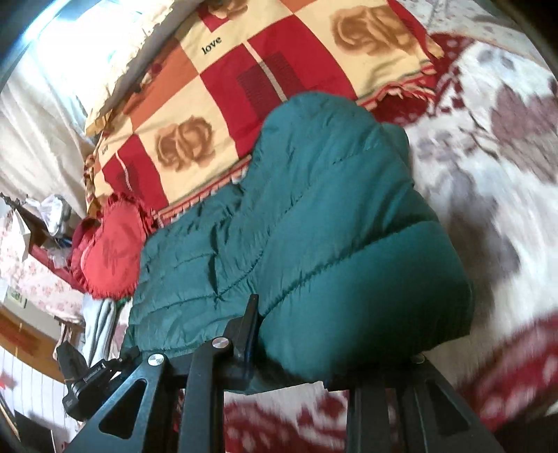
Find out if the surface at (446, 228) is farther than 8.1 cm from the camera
yes

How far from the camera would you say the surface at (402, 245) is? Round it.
7 cm

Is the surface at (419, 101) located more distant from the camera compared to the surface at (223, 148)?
no

